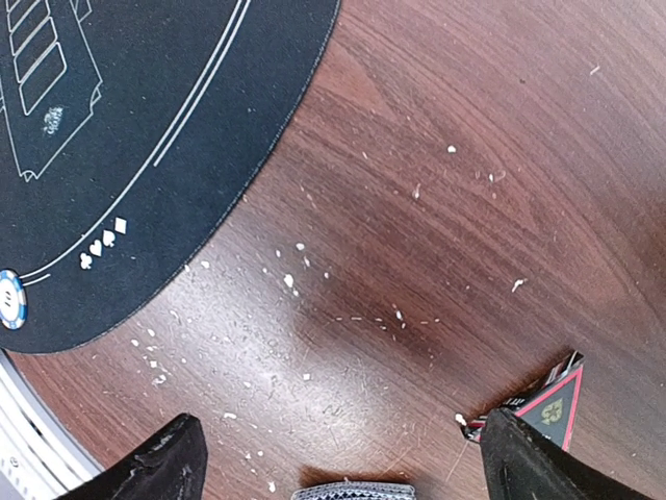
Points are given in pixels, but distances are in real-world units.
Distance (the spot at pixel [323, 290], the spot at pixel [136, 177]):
0.107 m
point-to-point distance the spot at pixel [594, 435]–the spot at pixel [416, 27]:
0.235 m
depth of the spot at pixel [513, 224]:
0.144 m
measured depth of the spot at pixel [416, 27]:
0.145 m
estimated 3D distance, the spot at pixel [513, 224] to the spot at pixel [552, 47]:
0.098 m
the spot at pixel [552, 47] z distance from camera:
0.139 m
